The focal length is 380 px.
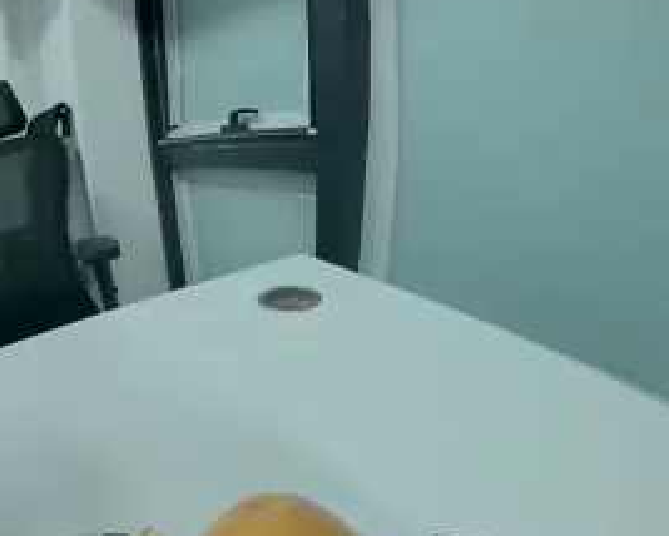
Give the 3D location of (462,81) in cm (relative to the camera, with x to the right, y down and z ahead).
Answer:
(24.9, -36.4, 72.4)

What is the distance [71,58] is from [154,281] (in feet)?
3.104

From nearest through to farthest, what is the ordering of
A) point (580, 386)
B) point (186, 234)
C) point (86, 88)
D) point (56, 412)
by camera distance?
1. point (56, 412)
2. point (580, 386)
3. point (86, 88)
4. point (186, 234)

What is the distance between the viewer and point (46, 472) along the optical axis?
0.546 feet

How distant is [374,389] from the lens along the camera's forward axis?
0.902ft

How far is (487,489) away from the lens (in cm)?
19.2

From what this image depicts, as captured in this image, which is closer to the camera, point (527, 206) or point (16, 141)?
point (527, 206)

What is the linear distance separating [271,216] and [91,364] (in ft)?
3.032

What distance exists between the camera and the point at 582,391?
0.289m

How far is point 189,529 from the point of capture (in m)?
0.150

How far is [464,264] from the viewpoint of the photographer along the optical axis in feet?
2.670

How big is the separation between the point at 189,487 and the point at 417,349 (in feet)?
0.748

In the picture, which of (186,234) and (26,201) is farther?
(186,234)

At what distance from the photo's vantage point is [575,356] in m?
0.683

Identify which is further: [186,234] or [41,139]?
[186,234]

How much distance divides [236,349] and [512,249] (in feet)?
2.022

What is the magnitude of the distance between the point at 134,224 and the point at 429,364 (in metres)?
1.459

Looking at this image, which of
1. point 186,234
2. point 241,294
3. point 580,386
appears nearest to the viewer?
point 580,386

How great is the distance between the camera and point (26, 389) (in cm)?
23.5

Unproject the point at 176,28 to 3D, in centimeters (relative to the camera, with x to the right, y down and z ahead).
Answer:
(-53.5, -89.7, 125.0)

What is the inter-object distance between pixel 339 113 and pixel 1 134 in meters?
0.911

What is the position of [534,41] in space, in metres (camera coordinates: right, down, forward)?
(0.350, -0.403, 0.615)

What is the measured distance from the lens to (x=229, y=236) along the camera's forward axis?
4.457 feet
